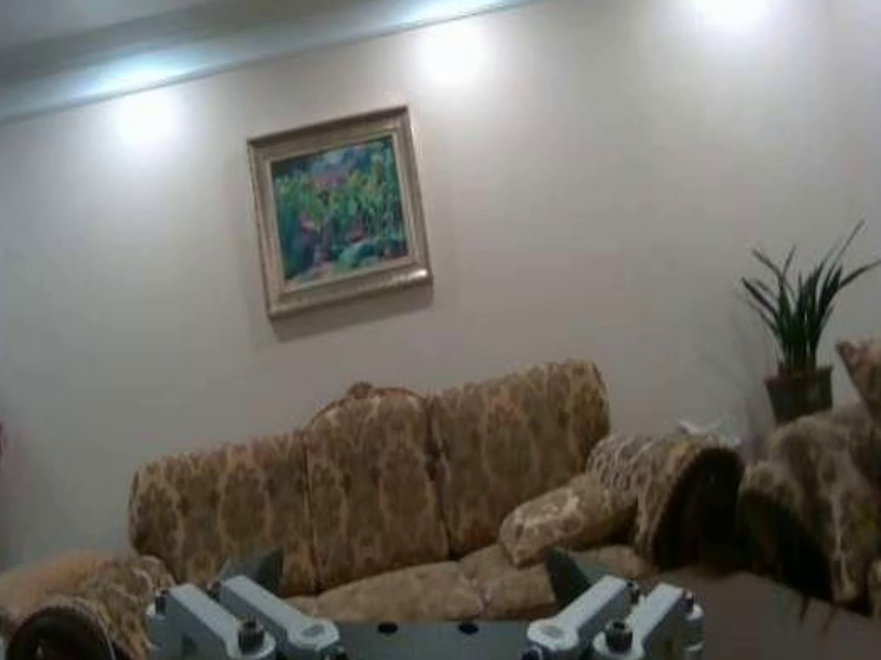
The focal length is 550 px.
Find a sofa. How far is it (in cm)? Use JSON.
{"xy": [399, 490], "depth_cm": 226.4}
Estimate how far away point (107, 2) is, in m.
2.538
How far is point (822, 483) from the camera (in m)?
1.423
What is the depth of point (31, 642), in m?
1.645
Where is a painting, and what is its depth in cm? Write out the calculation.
Pixel: (340, 206)
Opposite edges: (259, 226), (420, 203)
Span in the image = sqrt((420 - 259)**2 + (226 - 203)**2) = 163 px
True span ~ 78.7 cm
Distance from the camera = focal length * true span / span in the image = 550 * 78.7 / 163 = 265.6 cm
